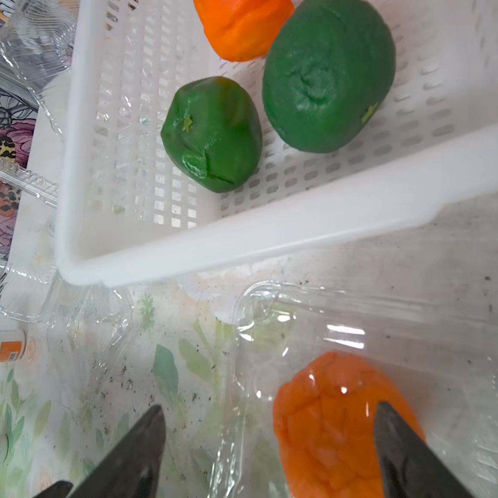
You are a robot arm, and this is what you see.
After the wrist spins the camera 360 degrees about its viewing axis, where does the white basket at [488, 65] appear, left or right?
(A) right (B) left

(A) right

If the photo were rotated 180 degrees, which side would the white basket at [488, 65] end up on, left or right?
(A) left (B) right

(A) left

